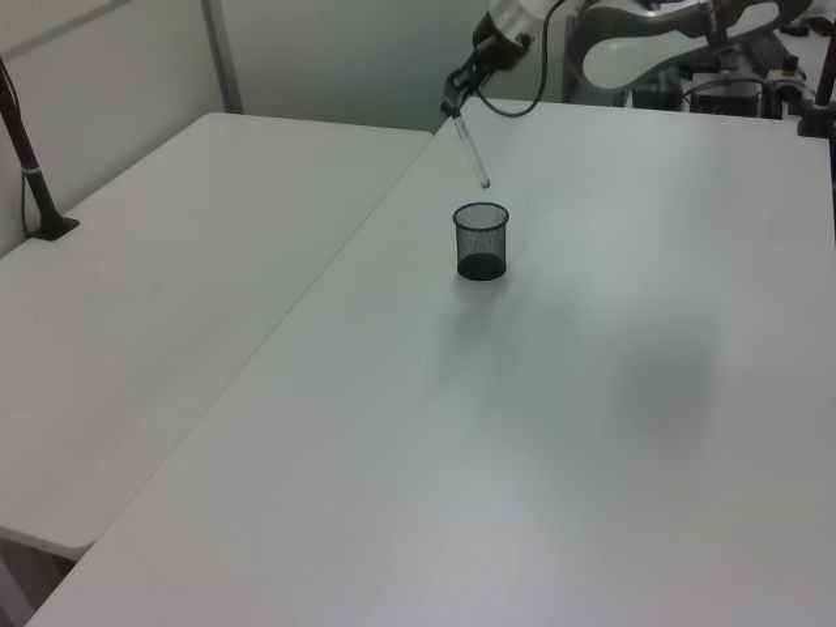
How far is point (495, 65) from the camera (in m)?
1.046
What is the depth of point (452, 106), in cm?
114.6
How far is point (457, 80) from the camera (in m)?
1.062
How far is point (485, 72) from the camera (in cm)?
107.9
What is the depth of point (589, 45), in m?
0.889
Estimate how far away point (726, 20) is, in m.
0.843
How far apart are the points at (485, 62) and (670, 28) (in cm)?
26.4
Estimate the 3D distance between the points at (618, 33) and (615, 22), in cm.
1.2
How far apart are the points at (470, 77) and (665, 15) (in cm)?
28.7
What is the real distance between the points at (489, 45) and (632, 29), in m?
0.215
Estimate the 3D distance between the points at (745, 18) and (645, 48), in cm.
10.3
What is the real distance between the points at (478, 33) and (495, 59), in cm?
4.0
